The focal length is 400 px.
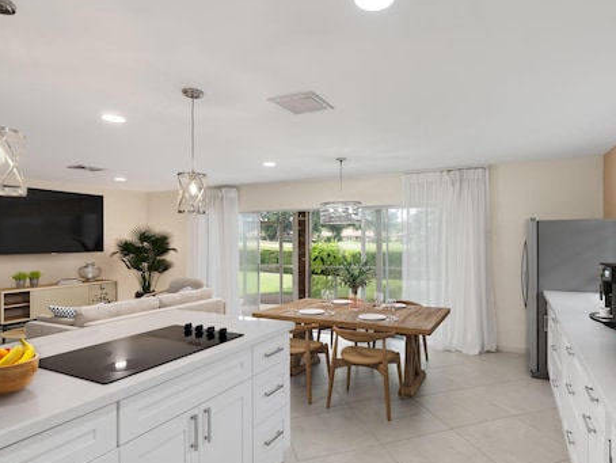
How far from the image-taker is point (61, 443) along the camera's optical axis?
4.41ft

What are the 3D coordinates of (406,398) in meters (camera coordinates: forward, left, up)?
(3.51, -0.90, -1.51)

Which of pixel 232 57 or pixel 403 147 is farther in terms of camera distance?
pixel 403 147

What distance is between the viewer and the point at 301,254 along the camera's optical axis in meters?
7.85

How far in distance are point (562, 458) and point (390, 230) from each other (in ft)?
11.9

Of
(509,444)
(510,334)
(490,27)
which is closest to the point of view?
(490,27)

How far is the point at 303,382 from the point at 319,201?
3061 mm

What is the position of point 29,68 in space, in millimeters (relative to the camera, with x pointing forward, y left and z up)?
(2330, 1507, 889)

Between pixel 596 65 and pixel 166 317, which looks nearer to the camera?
pixel 596 65

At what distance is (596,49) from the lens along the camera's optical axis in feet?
6.13

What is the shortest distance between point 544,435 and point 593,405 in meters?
1.42

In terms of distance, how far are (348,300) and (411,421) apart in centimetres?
165

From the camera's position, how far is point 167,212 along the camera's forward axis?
798 cm

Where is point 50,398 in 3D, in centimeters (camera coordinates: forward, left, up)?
(144, 86, -57)

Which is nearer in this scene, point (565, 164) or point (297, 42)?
point (297, 42)

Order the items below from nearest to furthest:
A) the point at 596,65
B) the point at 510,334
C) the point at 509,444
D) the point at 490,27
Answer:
the point at 490,27, the point at 596,65, the point at 509,444, the point at 510,334

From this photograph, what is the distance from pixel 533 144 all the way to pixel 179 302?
4.13 meters

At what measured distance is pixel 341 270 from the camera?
744 centimetres

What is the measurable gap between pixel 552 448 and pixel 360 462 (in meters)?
1.32

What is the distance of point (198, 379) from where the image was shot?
187cm

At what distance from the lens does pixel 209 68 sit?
2254 mm

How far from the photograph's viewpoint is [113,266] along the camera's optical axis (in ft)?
25.4

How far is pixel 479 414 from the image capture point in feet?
10.2
